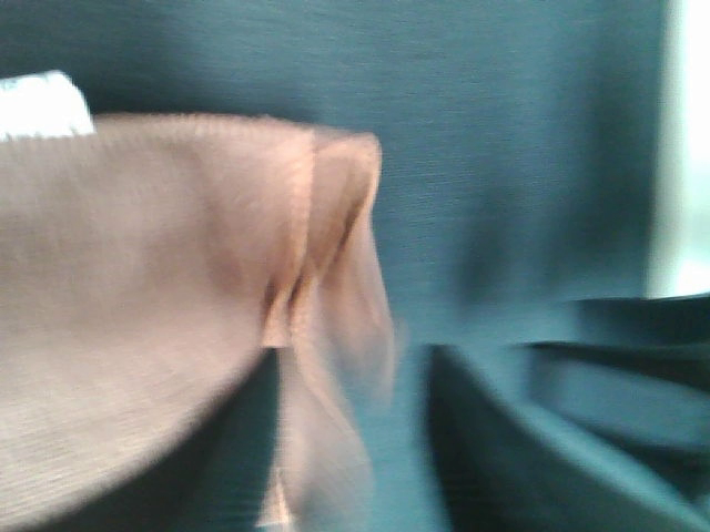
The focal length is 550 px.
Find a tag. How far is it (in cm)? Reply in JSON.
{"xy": [42, 105], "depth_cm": 14.8}
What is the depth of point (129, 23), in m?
0.159
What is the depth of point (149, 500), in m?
0.064
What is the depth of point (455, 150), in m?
0.250
